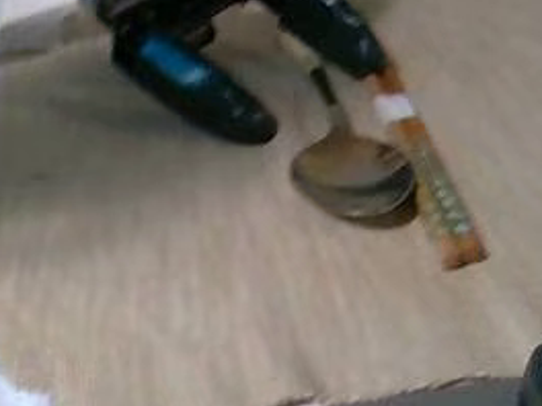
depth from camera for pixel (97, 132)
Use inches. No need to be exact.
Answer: About 14 in.
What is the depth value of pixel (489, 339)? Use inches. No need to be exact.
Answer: About 9 in.
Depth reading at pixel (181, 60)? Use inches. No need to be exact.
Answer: That's 14 in.
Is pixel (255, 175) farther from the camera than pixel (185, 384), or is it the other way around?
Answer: pixel (255, 175)
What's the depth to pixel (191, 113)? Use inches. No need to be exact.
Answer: 13 in.
